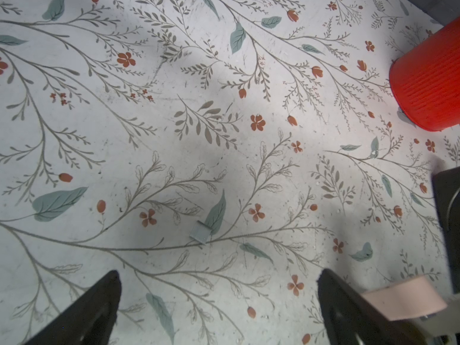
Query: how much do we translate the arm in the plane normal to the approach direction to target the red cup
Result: 0.245 m to the right, 0.071 m up
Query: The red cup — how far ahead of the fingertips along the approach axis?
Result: Approximately 0.164 m
